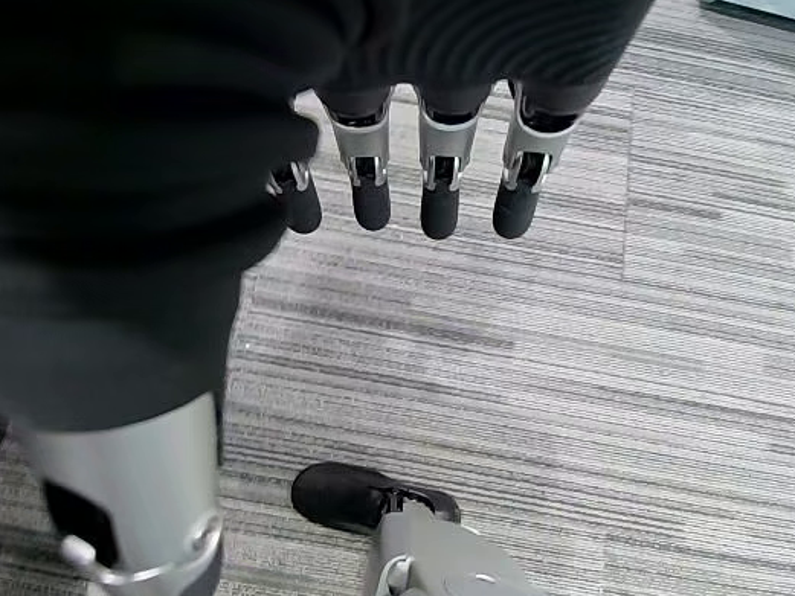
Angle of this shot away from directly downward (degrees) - 19°
